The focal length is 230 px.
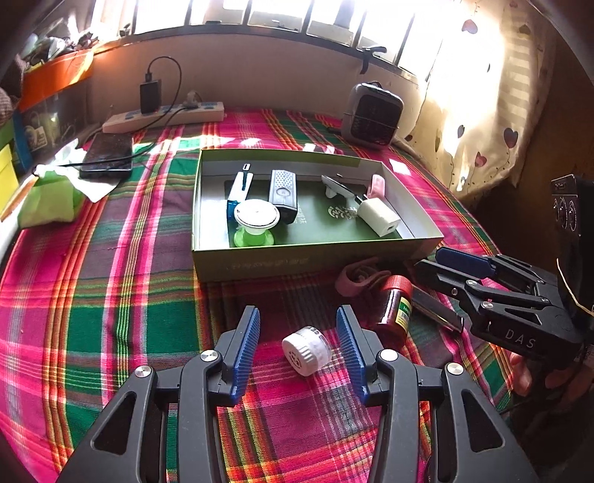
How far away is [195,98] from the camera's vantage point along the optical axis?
36.0cm

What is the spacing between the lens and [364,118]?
0.379 m

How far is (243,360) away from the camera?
0.267ft

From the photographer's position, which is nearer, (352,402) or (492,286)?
(352,402)

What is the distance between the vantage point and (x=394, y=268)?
21.2 centimetres

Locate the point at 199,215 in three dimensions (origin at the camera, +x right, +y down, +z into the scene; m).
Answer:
(-0.089, -0.034, 0.196)

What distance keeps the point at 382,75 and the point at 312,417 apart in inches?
28.31

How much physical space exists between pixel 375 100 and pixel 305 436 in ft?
1.628

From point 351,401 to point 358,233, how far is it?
161 mm

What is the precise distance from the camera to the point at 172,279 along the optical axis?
0.153m

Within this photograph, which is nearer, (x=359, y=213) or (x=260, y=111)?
(x=359, y=213)

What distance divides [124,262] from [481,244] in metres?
0.491

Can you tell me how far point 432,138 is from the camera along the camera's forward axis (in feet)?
1.775

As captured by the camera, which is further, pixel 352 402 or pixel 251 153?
pixel 251 153

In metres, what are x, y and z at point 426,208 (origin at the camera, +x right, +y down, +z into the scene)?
(0.206, -0.070, 0.318)

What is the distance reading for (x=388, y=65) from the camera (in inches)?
17.11

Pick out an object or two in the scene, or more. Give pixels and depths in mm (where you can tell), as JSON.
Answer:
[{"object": "small white bottle", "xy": [306, 350], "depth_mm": 117}, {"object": "dark phone", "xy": [108, 152]}, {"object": "red cap", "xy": [397, 284], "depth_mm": 163}, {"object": "pink strap", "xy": [356, 277], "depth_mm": 177}, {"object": "white charger plug", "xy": [379, 217], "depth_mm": 227}, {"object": "plaid cloth", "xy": [93, 297]}]

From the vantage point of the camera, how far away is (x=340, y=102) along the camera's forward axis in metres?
0.514
